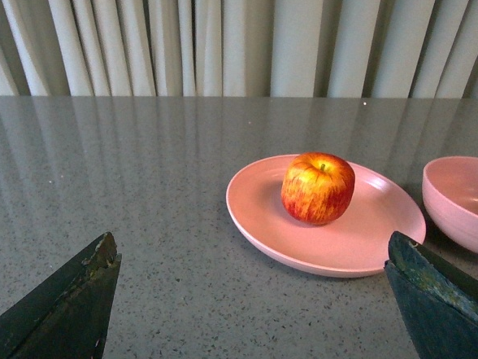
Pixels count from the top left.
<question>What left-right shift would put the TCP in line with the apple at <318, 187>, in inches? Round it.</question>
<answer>right: 3 inches</answer>
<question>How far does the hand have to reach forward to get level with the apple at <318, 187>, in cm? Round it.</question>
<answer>~17 centimetres</answer>
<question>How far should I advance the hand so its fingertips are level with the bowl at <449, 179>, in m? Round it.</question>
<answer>~0.23 metres</answer>
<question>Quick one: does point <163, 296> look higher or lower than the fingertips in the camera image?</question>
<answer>lower</answer>
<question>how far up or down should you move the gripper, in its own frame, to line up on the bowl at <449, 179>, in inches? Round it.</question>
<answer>down: 5 inches</answer>
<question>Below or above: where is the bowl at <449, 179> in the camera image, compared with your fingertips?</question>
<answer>above</answer>
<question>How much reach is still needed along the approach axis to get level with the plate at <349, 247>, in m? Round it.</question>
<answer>~0.15 metres</answer>
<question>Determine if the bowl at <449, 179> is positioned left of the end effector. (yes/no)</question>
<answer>no</answer>
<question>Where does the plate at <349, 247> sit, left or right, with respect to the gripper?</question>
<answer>right</answer>
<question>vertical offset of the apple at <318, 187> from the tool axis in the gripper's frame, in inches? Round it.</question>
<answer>down: 4 inches</answer>
